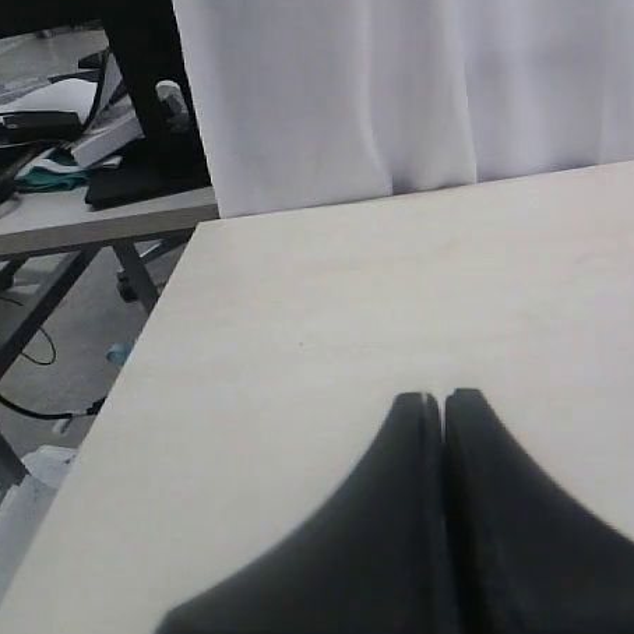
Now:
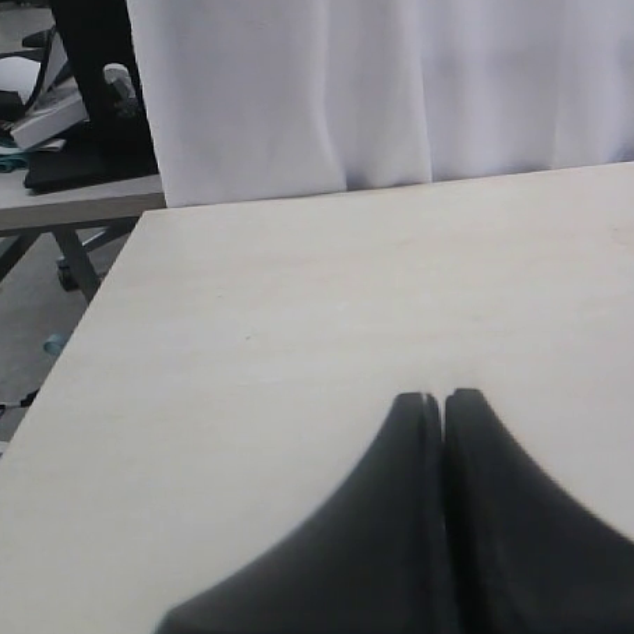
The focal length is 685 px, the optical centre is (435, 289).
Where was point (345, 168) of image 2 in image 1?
[391, 172]
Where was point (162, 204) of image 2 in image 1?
[216, 215]
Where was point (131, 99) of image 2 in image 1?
[183, 114]
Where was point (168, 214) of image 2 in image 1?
[221, 225]
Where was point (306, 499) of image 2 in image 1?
hidden
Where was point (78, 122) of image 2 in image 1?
[134, 138]
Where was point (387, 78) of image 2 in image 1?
[430, 81]
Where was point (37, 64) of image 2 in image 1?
[93, 85]
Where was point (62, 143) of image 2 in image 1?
[119, 159]
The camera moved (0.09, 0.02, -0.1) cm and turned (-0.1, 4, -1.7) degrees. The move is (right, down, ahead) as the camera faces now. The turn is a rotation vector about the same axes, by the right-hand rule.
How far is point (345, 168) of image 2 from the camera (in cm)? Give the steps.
Match in image 1: (391, 172)
Lens distortion: small
Corrected for the turn = (391, 172) rotated by (0.1, -4, 1.7) degrees = (346, 168)
Parallax in x = 346 - 345 = 1 px, too small to triangulate
Estimated depth: about 68.0 cm
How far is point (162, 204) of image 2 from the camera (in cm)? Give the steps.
Match in image 1: (216, 215)
Lens distortion: small
Corrected for the turn = (216, 215) rotated by (0.1, -4, 1.7) degrees = (164, 205)
Parallax in x = 164 - 162 = 2 px, too small to triangulate
Estimated depth: about 71.3 cm
